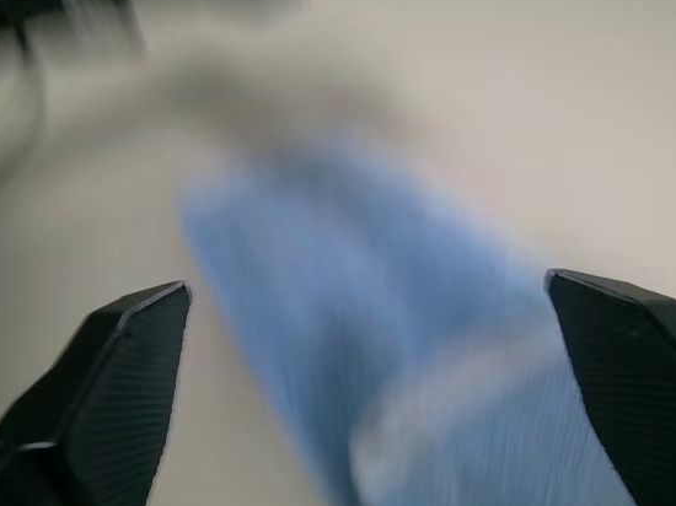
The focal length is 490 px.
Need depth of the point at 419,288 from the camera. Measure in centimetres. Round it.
I'd estimate 17 cm.
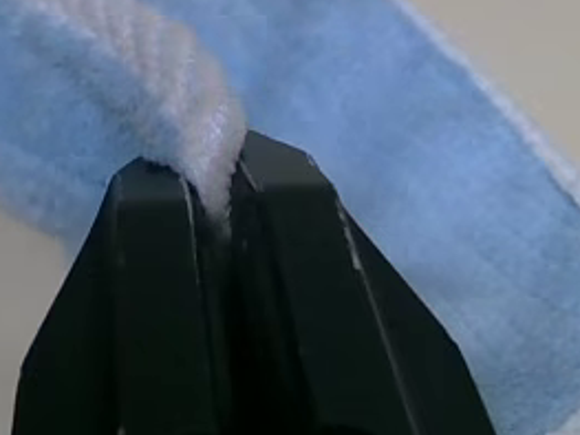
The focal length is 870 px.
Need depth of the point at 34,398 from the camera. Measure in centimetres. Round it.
I'd estimate 6 cm.
